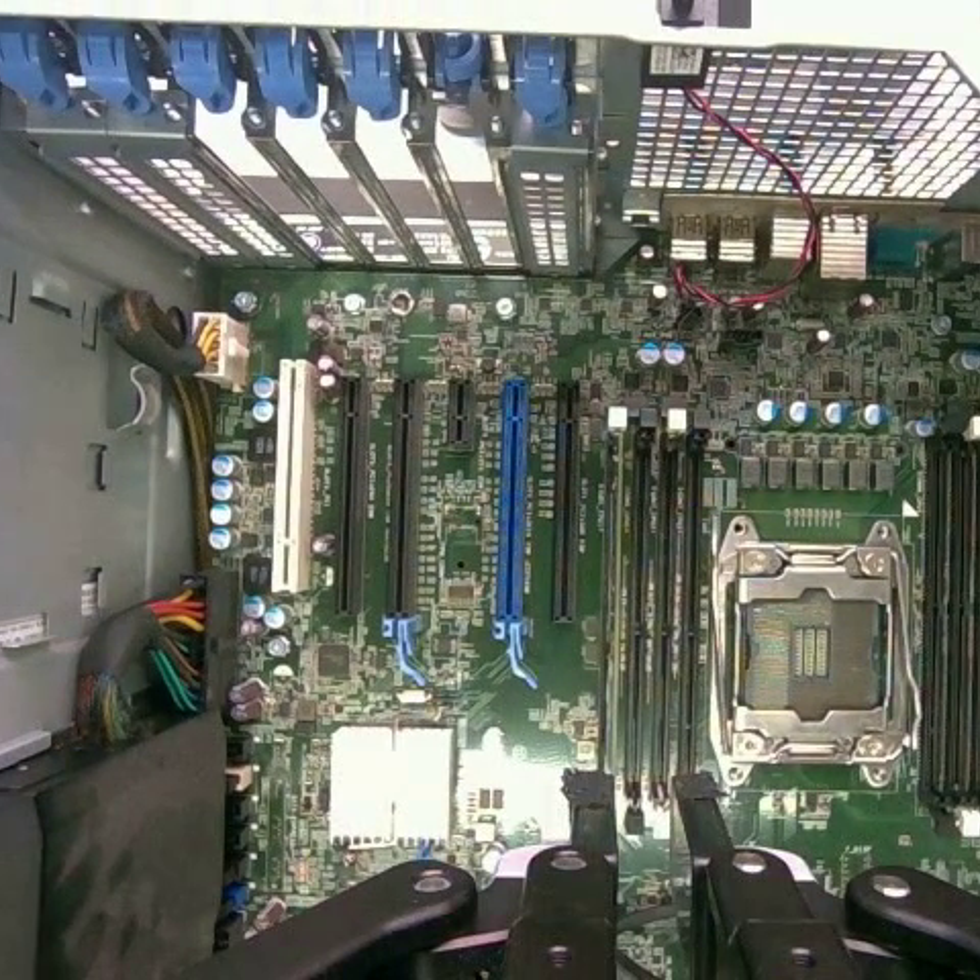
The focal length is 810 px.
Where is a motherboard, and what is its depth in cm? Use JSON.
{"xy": [552, 525], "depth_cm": 31.3}
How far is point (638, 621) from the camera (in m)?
0.31
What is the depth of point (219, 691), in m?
0.29
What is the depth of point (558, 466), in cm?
31.2
